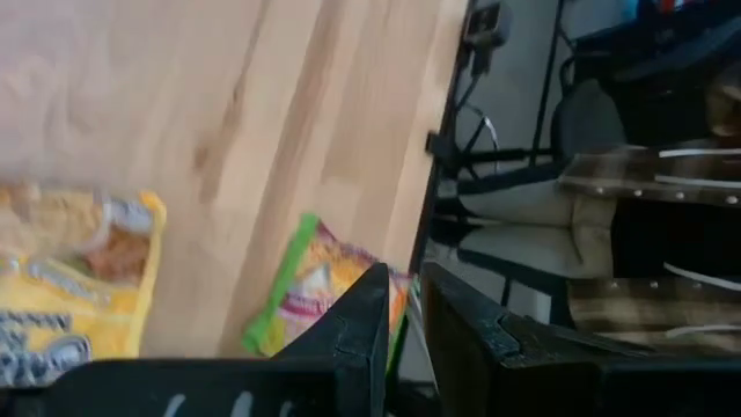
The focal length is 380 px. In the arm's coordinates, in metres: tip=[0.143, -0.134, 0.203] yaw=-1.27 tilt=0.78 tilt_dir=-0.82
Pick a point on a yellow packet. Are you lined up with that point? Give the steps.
Yellow packet: at (70, 289)
Where the gripper would land if it went straight down: (193, 230)
Error right in the picture ≈ -0.072 m
Error up in the picture ≈ -0.026 m
Picture right, in the arm's axes = (cos(yaw), sin(yaw)) = (cos(-1.27), sin(-1.27)) = (0.296, -0.955)
Picture up, in the arm's axes = (-sin(yaw), cos(yaw)) = (0.955, 0.296)
Move = error right × picture right + error up × picture up = -0.072 × (0.296, -0.955) + (-0.026) × (0.955, 0.296) = (-0.046, 0.061) m
Goal = tip + move = (0.143, -0.134) + (-0.046, 0.061) = (0.097, -0.073) m
Length of the move = √((-0.046)² + 0.061²) = 0.076 m
Lined up (within 0.02 m)? 0.076 ≥ 0.02, so no
